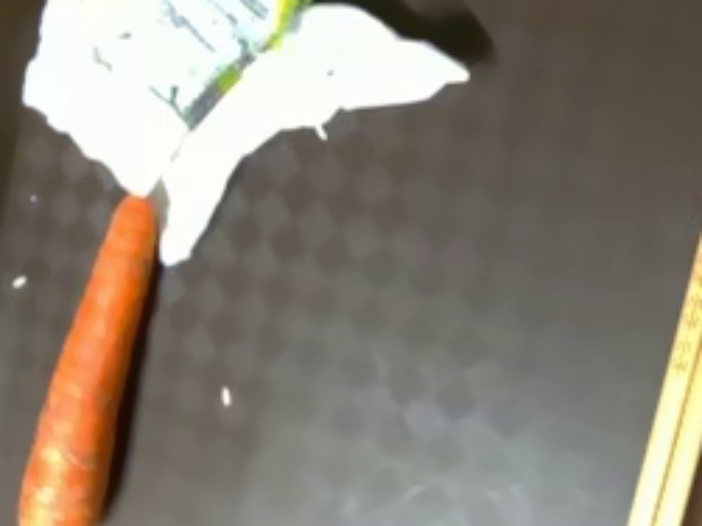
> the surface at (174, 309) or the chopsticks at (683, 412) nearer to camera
chopsticks at (683, 412)
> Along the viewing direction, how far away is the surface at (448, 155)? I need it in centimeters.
28.7
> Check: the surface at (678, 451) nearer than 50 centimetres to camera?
Yep.
